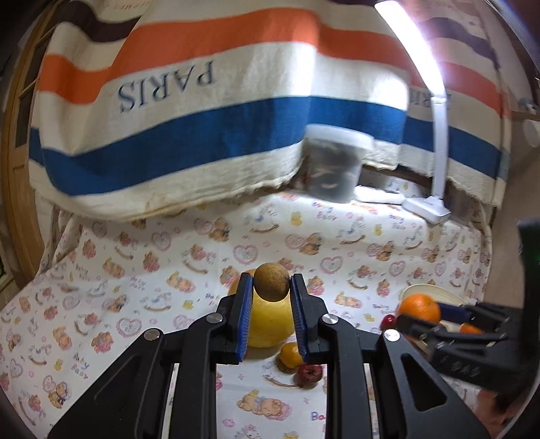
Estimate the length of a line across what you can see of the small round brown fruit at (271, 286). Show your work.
Real size ≈ 2.4 cm
Opposite edges: (271, 262), (271, 301)
Size in pixels = 301 − 262 = 39 px
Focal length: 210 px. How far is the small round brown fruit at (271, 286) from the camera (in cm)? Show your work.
Depth = focal length × real size / size in pixels = 210 × 2.4 / 39 = 12.9 cm
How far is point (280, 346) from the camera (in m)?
0.212
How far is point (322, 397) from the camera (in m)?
0.149
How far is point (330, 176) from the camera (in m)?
0.279
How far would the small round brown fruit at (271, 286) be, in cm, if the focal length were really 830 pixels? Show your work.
Depth = focal length × real size / size in pixels = 830 × 2.4 / 39 = 51.1 cm
